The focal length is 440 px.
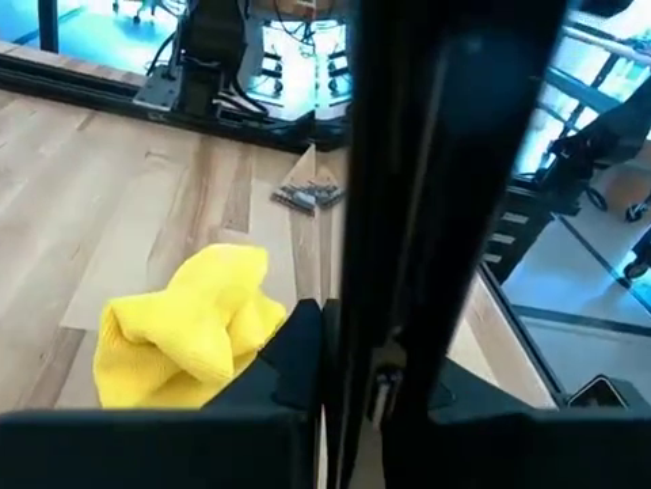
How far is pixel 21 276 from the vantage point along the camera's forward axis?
325mm

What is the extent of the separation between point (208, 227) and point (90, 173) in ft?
0.49

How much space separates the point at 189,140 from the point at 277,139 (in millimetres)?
126

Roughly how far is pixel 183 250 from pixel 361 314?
37.1cm

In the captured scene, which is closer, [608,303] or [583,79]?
[608,303]

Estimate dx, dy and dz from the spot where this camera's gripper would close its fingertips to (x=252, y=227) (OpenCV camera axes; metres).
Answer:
(-0.083, -0.038, 0.362)

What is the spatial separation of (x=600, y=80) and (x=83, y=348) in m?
3.97

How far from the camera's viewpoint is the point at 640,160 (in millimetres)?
3246

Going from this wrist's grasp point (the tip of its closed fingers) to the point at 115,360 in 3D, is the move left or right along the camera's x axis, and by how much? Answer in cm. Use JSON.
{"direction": "left", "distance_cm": 12.0}

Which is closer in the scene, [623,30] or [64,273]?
[64,273]

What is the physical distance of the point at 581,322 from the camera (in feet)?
6.96

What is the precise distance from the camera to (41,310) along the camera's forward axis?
306 mm

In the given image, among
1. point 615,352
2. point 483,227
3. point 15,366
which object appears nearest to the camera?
point 483,227

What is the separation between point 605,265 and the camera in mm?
2722

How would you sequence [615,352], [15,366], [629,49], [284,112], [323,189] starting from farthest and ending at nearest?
[629,49]
[615,352]
[284,112]
[323,189]
[15,366]

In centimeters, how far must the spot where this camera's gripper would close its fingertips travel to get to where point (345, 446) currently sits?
3.7

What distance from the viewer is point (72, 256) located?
0.36 metres

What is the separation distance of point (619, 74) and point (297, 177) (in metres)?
3.56

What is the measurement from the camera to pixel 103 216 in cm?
41.2

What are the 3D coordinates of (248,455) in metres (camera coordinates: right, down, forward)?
(-0.006, 0.017, 0.035)

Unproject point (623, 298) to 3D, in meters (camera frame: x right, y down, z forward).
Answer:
(1.603, 0.290, 2.446)

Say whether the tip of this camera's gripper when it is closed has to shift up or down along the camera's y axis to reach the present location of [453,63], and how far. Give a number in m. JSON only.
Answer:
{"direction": "up", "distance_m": 0.039}

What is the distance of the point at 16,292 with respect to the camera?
31.1 centimetres

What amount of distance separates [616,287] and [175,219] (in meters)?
2.75

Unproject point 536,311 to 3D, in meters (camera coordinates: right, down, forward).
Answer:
(0.975, 0.312, 2.087)

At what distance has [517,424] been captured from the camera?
41 mm

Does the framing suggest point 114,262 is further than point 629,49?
No
